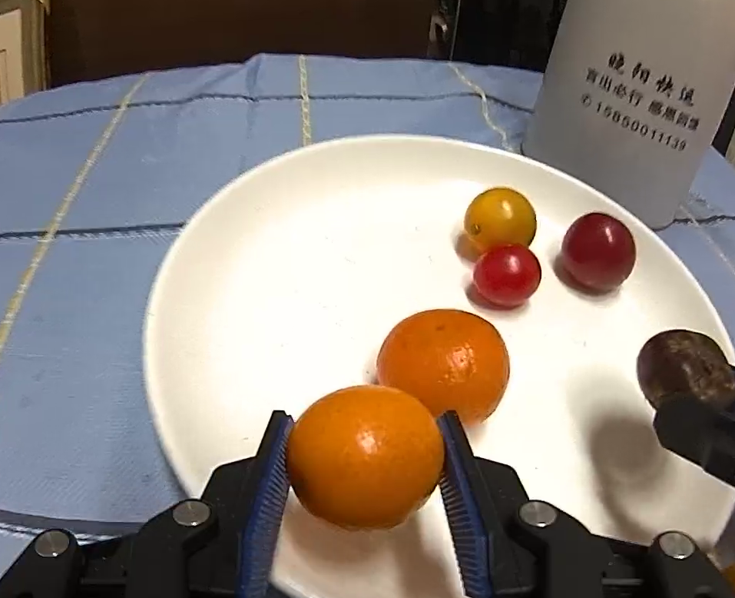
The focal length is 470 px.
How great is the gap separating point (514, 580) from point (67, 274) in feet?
0.79

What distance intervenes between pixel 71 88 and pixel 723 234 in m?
0.62

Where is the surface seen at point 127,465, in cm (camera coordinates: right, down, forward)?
(-8.9, 6.1, 15.1)

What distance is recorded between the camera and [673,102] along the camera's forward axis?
0.23m

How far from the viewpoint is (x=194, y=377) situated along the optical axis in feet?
0.51

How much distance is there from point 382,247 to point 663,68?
0.21 meters

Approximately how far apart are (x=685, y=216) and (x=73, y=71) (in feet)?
3.55

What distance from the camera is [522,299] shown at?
0.21 meters

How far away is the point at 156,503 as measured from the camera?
143 millimetres

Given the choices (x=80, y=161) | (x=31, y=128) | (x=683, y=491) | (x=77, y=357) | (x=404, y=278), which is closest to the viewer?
(x=683, y=491)

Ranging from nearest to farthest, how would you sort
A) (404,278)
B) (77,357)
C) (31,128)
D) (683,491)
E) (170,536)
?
(170,536), (683,491), (77,357), (404,278), (31,128)

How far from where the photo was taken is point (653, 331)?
0.700 feet

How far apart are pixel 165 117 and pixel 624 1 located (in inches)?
13.27

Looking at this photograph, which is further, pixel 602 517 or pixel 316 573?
pixel 602 517

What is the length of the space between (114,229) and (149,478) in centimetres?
15.0

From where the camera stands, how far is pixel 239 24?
0.83 metres

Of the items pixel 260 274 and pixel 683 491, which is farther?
pixel 260 274

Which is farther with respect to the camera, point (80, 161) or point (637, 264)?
point (80, 161)

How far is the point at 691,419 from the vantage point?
0.11 metres

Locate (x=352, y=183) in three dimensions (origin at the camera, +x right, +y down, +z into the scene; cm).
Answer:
(-0.8, -6.2, 25.0)

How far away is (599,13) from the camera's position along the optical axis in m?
0.23

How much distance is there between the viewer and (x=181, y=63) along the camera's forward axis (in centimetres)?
85.2

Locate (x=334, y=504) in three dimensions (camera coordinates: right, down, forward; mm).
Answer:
(-7, 45, 97)
